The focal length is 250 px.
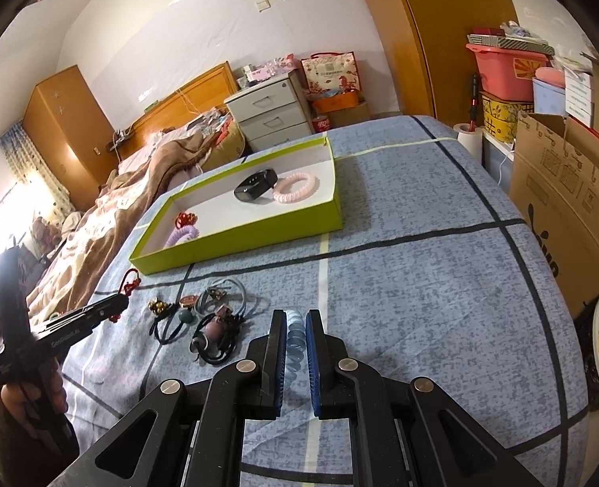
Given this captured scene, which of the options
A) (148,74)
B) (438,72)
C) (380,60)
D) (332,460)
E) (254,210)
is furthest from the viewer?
(148,74)

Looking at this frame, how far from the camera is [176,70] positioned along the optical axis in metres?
1.412

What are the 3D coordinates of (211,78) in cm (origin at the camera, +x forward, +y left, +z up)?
(139.3, 62.3, 120.0)

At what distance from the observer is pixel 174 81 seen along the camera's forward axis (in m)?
1.483

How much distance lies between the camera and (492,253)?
0.459 ft

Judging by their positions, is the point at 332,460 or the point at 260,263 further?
the point at 260,263

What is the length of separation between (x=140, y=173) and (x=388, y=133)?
1.456 meters

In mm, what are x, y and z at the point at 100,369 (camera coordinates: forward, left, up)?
(190, 238, -147)

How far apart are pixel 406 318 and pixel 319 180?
19.4 centimetres

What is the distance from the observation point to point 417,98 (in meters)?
0.938

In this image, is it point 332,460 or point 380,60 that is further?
point 380,60

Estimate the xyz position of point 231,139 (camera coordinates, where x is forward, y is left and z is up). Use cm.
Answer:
(125.5, 37.5, 58.5)

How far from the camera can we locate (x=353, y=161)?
0.963 ft

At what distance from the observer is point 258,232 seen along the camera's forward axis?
8.70 inches

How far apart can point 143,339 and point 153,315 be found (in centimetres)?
3.0

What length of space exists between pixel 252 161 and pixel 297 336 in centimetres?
27.7

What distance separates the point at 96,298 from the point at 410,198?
475 mm

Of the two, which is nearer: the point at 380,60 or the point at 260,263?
the point at 260,263

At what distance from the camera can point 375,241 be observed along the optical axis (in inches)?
7.52

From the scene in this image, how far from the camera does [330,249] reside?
0.204 metres

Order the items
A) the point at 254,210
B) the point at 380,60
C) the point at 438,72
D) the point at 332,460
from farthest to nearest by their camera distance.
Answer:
the point at 380,60, the point at 438,72, the point at 254,210, the point at 332,460

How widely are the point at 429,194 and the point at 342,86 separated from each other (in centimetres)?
148.3

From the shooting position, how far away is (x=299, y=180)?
298 millimetres
